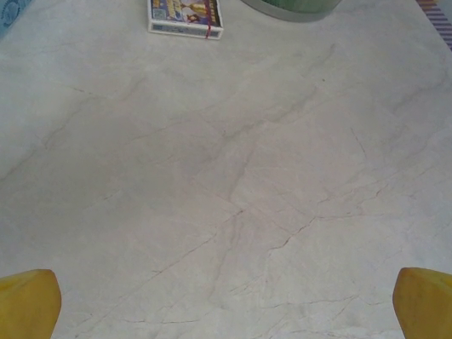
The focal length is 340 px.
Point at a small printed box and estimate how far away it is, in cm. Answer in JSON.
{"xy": [187, 13], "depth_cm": 38.9}
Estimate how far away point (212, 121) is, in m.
0.36
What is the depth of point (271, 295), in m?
0.30
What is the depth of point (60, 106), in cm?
31.6
